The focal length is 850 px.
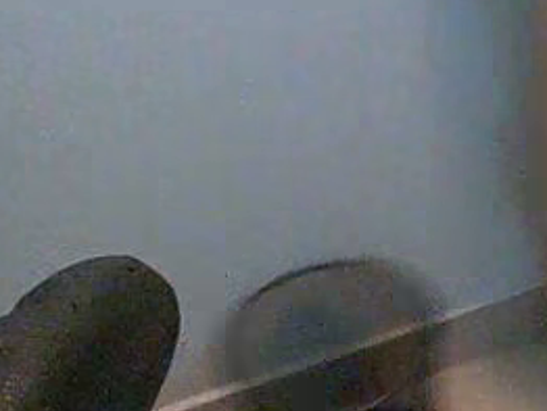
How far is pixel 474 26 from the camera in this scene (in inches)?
37.19

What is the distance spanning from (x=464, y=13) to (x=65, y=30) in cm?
42.3

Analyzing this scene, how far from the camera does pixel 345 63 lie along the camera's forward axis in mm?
939

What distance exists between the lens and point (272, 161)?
976mm

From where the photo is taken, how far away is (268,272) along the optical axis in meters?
1.05

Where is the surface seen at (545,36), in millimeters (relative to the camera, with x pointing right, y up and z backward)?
(272, 169, -833)

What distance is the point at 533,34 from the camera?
0.88 meters

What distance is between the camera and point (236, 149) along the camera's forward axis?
963 millimetres

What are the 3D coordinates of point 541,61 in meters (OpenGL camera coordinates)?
(0.275, 0.148, -0.856)

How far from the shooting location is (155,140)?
94.5 cm

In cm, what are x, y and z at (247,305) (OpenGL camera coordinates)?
(-3.1, -12.5, -105.7)

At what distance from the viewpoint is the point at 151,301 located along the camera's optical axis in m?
0.10

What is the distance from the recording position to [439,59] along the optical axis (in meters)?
0.95
